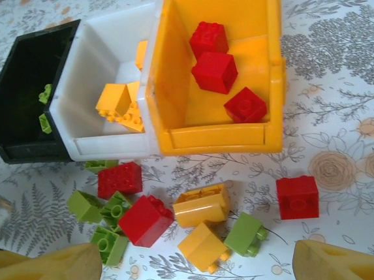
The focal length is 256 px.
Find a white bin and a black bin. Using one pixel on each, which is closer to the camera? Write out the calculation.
White bin: at (94, 78), depth ≈ 33.5 cm
Black bin: at (29, 98), depth ≈ 37.5 cm
Depths: 33.5 < 37.5
Closer: white bin
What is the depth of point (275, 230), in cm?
23.1
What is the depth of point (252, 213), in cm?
24.4
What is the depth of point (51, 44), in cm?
36.4
